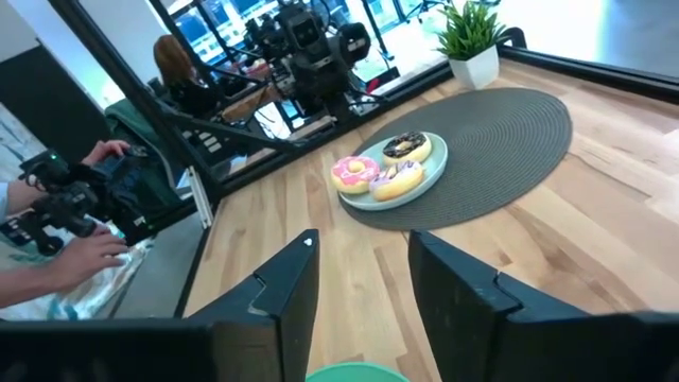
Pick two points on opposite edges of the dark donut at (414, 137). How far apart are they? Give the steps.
True size ≈ 6.9 cm
Edges: (386, 155), (421, 133)
Size in pixels = √((421 − 386)² + (155 − 133)²) = 41 px
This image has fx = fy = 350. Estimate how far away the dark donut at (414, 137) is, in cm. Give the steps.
Depth = focal length × true size / size in pixels = 350 × 6.9 / 41 = 58.9 cm
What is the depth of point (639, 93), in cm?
45.1
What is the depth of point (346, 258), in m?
0.464
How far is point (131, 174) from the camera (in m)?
0.853
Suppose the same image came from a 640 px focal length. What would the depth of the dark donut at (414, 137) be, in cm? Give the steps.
Depth = focal length × true size / size in pixels = 640 × 6.9 / 41 = 107.7 cm
